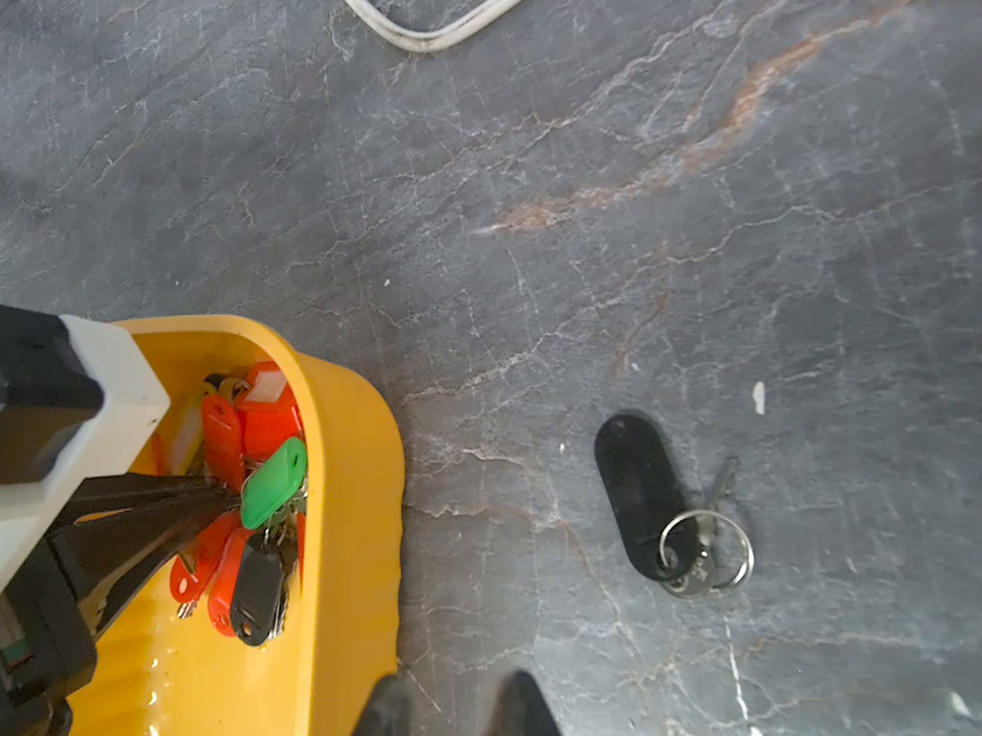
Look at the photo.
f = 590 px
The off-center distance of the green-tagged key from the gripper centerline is 7.3 cm left.
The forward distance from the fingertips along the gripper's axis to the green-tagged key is 12.6 cm.
